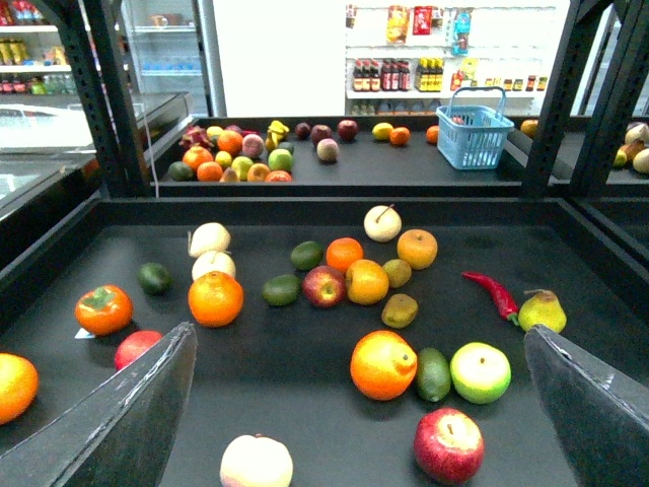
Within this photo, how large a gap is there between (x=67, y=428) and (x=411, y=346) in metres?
0.660

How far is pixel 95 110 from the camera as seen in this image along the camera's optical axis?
3.012 feet

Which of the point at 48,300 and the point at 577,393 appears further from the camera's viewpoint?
the point at 48,300

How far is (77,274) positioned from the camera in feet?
2.852

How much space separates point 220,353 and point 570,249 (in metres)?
0.810

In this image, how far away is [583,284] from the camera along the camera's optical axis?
2.698 ft

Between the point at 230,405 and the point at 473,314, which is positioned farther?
the point at 473,314

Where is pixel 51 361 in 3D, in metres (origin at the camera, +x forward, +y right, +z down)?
(0.660, -0.451, 0.187)

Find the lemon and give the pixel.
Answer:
(382, 132)

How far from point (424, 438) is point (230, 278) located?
420 millimetres

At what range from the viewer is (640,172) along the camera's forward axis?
4.547 ft

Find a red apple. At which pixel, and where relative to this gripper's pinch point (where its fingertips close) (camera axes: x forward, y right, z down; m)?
(446, 444), offset (0.365, 0.134, 0.205)

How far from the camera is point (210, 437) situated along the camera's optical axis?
54.2 cm

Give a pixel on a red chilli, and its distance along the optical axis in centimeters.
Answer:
(501, 294), 76.3 centimeters

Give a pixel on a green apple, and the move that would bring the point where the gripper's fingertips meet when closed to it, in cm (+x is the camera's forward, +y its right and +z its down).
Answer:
(479, 372), offset (46.7, 21.1, 15.3)

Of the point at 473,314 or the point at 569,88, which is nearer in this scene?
the point at 473,314

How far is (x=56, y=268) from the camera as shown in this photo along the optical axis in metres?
0.852

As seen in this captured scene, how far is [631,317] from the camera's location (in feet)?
2.420

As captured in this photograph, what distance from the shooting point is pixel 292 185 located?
112.6cm

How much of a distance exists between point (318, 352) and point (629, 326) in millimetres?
559

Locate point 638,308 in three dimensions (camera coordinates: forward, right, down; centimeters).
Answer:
(74.0, 58.1, 11.2)
